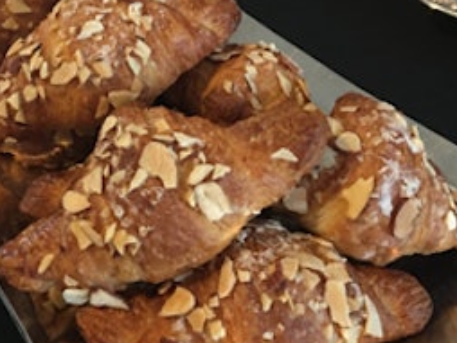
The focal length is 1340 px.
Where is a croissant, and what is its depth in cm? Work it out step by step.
Pixel: (259, 315)
Edges: (83, 336), (425, 293)
Span in pixels = √((425 - 83)² + (336 - 293)²) = 345 px
Actual span ≈ 15.2 cm
Distance from the camera = focal length × actual span / span in pixels = 1340 × 15.2 / 345 = 59.0 cm
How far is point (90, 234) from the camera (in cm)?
60.1
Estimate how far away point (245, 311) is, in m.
0.59
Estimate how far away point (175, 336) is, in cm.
58.9
